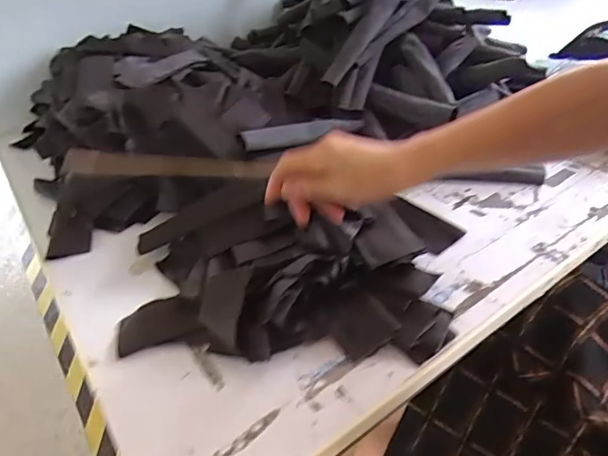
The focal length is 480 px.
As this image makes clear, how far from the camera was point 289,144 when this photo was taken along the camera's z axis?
63.4 cm

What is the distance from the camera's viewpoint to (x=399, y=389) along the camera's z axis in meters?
0.387

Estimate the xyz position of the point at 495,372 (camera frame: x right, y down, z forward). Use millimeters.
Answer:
(223, 169, 553)

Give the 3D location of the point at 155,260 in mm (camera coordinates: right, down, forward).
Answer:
(-167, 37, 536)

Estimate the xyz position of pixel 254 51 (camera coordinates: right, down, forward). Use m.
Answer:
(-0.096, -0.340, 0.918)

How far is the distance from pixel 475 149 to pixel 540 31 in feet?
3.671

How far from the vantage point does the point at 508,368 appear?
0.549 metres

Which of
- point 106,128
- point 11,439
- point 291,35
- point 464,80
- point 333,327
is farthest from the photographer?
point 11,439

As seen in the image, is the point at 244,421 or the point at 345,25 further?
the point at 345,25

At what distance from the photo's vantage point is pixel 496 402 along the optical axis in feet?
1.775

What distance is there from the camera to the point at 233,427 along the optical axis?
373 mm

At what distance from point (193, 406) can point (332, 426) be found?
0.378 ft

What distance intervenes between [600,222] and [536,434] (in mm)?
240

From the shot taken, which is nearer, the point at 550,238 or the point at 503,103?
the point at 503,103

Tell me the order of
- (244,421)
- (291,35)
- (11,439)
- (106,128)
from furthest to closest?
(11,439), (291,35), (106,128), (244,421)

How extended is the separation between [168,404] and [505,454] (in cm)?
36.0

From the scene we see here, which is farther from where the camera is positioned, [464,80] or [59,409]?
[59,409]

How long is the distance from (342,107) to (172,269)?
0.355 meters

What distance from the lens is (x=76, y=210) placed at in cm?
61.0

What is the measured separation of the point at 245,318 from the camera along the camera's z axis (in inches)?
16.26

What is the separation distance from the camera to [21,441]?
4.221 ft

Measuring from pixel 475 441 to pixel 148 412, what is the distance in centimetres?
36.0

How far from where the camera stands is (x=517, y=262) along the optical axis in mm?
490
